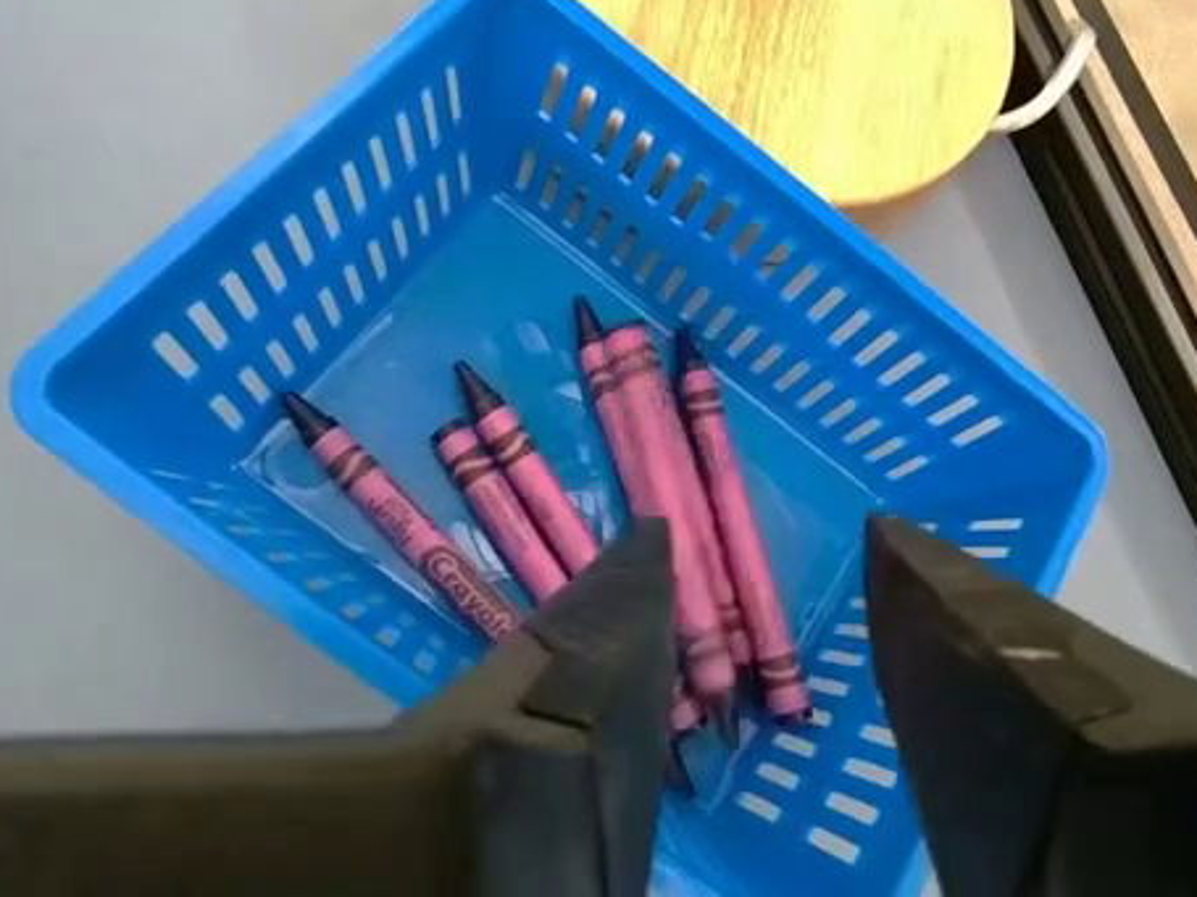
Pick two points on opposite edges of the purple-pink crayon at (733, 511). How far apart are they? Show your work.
True size ~ 9.0 cm
Edges: (681, 329), (794, 721)
Apparent size = sqrt((794 - 681)**2 + (721 - 329)**2) = 408 px
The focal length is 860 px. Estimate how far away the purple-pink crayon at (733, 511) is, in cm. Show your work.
Depth = focal length * true size / apparent size = 860 * 9.0 / 408 = 19.0 cm
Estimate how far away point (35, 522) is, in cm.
16.0
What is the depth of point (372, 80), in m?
0.140
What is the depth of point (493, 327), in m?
0.194
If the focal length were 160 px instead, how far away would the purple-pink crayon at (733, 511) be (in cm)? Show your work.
Depth = focal length * true size / apparent size = 160 * 9.0 / 408 = 3.5 cm
